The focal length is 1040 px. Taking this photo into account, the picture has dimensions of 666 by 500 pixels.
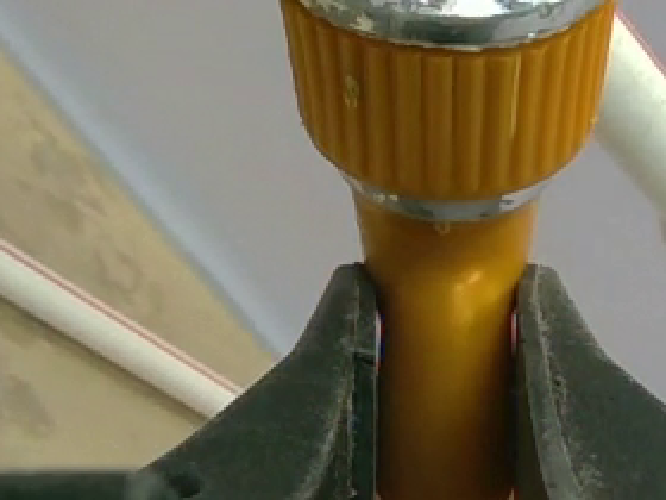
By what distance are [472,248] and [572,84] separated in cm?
2.3

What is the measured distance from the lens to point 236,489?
76mm

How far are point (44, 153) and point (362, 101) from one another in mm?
585

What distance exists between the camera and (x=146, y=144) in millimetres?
713

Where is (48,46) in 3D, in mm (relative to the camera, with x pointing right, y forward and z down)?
(-183, 696, -134)

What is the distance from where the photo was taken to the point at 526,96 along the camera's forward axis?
0.104 meters

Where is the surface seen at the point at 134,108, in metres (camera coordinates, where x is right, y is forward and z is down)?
(-0.129, 0.702, -0.095)

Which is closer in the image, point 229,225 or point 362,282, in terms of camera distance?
point 362,282

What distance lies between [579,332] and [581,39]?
3.2 cm

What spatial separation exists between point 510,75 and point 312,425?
39 mm

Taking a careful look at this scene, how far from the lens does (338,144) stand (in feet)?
0.373

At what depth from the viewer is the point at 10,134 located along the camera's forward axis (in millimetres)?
648

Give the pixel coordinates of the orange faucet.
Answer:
(450, 65)

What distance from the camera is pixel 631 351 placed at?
0.689 metres

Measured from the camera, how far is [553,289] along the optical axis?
12.7 cm

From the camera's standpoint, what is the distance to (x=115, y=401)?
60.8 centimetres

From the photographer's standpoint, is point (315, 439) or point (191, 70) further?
point (191, 70)
